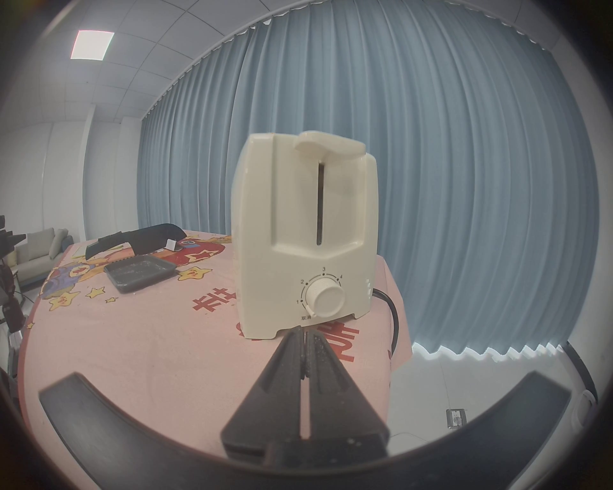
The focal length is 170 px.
[request] What's the straight distance from pixel [254, 201] over to pixel [216, 225], in centimetres? Use a full sentence.
[reply] As the crow flies, pixel [254, 201] to pixel [216, 225] is 142.9 centimeters.
[request] Can you tell how far pixel [392, 266] is from the camera, in centimetres? Use a full sentence.
[reply] Measured from the camera, pixel [392, 266] is 85.2 centimeters away.
[request] Okay, pixel [381, 316] versus pixel [254, 201]: which one's closer to the camera? Use a full sentence.
[reply] Depth-wise, of pixel [381, 316] and pixel [254, 201], the nearer is pixel [254, 201].
[request] How far is pixel [188, 278] from where the picture was taken, in centimetres? Use a full sentence.
[reply] Pixel [188, 278] has a depth from the camera of 22.4 centimeters.
[request] Pixel [214, 219]: less than 320 centimeters from camera? Return a boolean.
[reply] true
